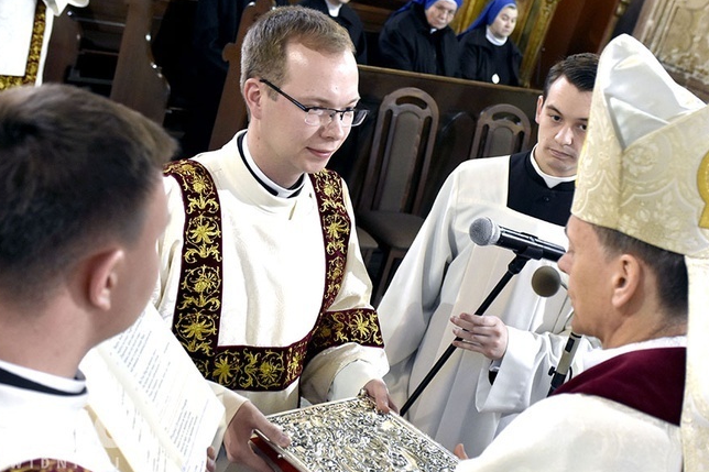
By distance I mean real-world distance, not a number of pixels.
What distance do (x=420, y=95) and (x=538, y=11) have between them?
13.3ft

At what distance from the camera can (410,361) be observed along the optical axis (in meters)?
3.10

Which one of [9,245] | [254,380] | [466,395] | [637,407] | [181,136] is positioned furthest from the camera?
[181,136]

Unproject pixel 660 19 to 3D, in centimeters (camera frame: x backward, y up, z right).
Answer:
(-876, 229, 322)

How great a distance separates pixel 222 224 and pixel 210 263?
0.37 ft

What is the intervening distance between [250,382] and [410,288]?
857 mm

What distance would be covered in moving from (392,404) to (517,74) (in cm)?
643

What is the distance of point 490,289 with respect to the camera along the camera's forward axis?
9.57 feet

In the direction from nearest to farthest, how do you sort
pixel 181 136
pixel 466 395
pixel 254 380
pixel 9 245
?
pixel 9 245 → pixel 254 380 → pixel 466 395 → pixel 181 136

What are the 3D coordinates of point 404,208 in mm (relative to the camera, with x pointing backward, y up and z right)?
(-5534, 182, 332)

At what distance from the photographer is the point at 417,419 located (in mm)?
3023

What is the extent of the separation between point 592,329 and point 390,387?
154 centimetres

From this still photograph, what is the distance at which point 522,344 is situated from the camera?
2709 mm

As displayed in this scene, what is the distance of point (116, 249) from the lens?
112 centimetres

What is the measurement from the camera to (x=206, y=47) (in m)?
6.06

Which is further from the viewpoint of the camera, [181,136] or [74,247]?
[181,136]

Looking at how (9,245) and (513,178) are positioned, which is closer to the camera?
(9,245)

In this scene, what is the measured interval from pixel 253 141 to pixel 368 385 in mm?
743

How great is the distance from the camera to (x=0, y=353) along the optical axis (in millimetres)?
1076

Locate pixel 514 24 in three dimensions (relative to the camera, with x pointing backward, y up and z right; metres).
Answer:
(-7.89, 2.00, 1.52)

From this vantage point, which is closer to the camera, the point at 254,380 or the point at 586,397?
the point at 586,397

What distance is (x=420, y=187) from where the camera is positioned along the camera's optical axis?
17.9 ft

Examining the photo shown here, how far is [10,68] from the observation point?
4.37 meters
